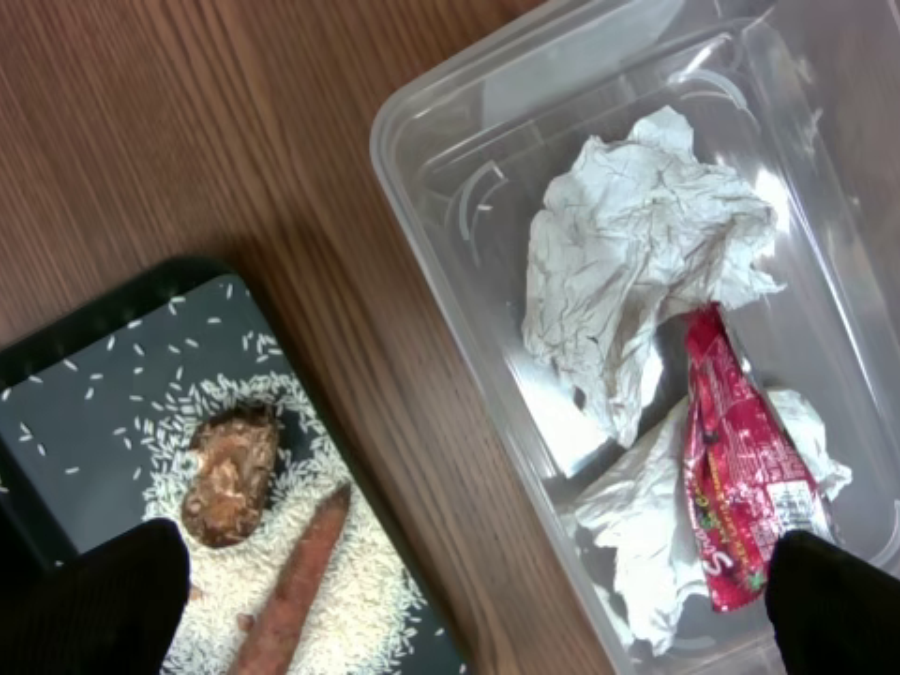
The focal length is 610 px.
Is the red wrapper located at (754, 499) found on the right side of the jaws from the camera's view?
Yep
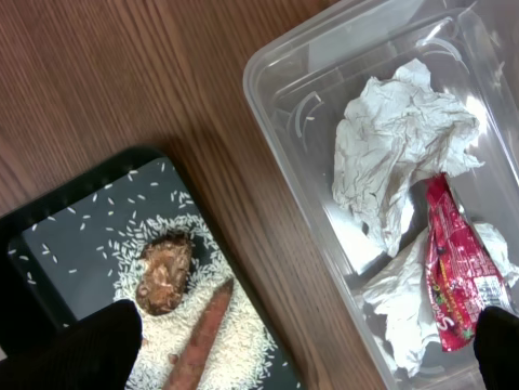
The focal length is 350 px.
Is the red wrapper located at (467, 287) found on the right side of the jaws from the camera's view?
Yep
